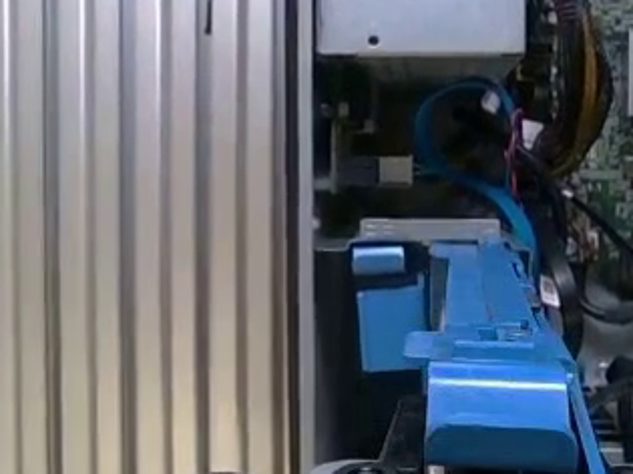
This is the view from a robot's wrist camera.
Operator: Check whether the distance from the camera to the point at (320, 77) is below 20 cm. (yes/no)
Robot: no
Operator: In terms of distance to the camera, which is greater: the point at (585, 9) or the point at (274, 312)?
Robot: point at (274, 312)
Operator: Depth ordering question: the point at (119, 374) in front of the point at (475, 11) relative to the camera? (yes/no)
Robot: no
